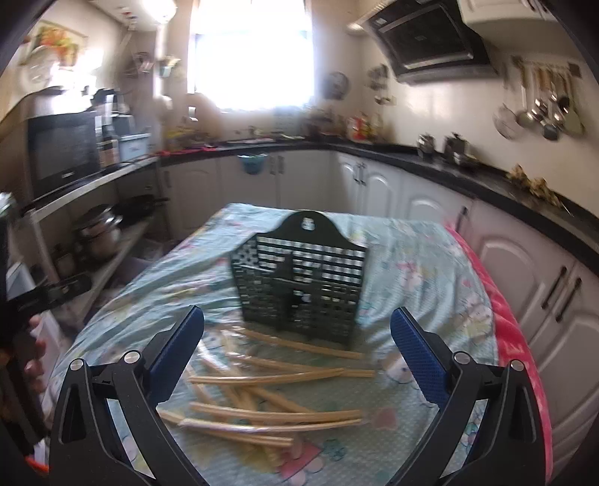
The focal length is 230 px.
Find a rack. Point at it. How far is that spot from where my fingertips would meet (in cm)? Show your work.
Where the fingertips would meet: pixel (299, 309), depth ≈ 12.9 cm
Rack: pixel (299, 284), depth ≈ 27.0 cm
Ahead = object depth - fingertip depth = 27.0 - 12.9 = 14.1 cm
Right of the fingertips ≈ 0.1 cm
Down from the fingertips ≈ 1.0 cm
Distance = √(ahead² + right² + down²) = √(14.1² + 0.1² + 1.0²) = 14.1 cm
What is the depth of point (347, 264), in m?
0.313
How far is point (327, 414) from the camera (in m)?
0.198
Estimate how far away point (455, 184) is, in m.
0.594
